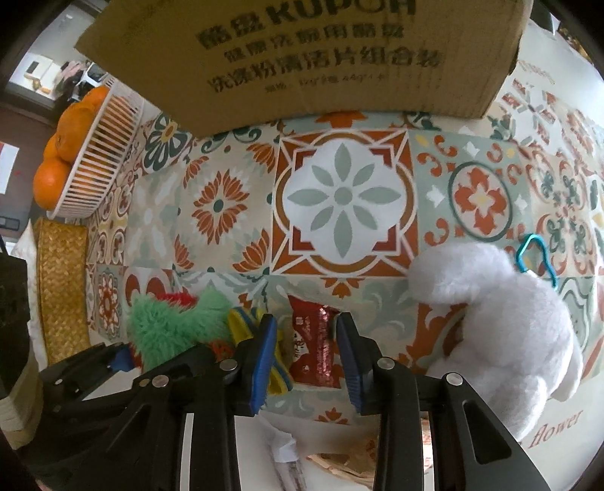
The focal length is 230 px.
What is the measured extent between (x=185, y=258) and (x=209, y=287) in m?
0.035

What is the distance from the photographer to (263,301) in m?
0.147

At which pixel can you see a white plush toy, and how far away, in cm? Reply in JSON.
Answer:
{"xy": [490, 309], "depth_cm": 7.7}

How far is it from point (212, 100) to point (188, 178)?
3.06 inches

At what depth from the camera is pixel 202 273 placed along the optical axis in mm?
162

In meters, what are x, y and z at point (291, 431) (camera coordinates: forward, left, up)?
(0.134, 0.010, -0.124)

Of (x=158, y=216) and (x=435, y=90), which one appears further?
(x=158, y=216)

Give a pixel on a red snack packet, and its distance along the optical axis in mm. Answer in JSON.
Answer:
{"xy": [313, 340], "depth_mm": 113}

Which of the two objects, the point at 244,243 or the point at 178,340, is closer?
the point at 178,340

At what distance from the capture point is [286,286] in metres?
0.143

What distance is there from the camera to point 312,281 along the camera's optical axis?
0.139m

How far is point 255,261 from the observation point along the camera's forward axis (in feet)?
0.492

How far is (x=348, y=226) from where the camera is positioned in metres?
0.135

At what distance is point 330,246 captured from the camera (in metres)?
0.137

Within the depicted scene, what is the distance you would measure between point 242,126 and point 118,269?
0.204 m

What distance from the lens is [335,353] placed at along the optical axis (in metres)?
0.131

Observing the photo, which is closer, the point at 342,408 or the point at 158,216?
the point at 342,408

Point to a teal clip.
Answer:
(532, 253)

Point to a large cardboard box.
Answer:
(302,56)

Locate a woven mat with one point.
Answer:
(60,283)

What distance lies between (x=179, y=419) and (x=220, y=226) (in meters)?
0.131

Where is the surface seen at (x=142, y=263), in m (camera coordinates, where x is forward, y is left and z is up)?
(0.186, 0.159, -0.003)
